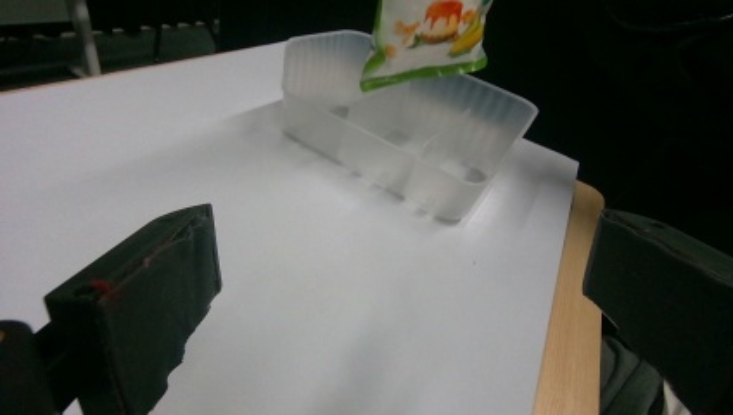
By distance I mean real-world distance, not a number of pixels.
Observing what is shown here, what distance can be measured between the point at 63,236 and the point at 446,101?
14.20 inches

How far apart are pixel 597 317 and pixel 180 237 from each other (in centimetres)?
33.7

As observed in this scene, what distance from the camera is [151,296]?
6.5 cm

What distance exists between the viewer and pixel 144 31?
6.780 feet

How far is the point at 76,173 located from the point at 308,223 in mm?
180

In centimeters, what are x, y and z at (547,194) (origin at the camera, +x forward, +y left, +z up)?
(42.4, -20.8, 1.4)

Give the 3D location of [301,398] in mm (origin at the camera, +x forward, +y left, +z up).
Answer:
(195, 33, -100)

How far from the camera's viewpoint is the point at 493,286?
29.0 centimetres

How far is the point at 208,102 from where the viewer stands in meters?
0.411

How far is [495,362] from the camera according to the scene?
23.7 cm

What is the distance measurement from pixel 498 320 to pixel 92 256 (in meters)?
0.271

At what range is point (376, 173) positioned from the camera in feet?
1.145

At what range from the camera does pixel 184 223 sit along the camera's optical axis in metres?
0.079

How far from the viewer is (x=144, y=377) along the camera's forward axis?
2.50 inches

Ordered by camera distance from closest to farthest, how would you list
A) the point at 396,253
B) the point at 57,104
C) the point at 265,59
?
the point at 396,253 → the point at 57,104 → the point at 265,59

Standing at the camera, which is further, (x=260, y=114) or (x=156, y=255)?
(x=260, y=114)

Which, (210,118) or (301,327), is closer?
(301,327)
